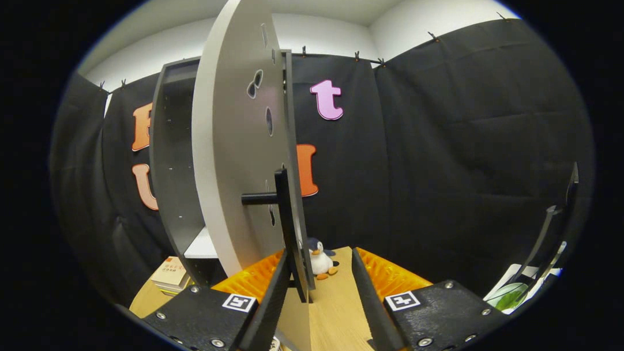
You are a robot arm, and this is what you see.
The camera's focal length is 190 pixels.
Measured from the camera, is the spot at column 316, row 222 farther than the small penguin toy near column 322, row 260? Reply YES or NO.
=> YES
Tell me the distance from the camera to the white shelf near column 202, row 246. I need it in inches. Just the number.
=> 18.5
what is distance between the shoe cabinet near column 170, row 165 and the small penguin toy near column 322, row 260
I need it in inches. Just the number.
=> 27.3
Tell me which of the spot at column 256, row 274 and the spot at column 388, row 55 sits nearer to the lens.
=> spot at column 256, row 274
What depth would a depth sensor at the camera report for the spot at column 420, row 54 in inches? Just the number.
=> 29.9
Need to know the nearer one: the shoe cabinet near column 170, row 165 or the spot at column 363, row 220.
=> shoe cabinet near column 170, row 165
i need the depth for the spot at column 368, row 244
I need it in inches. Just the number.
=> 45.6
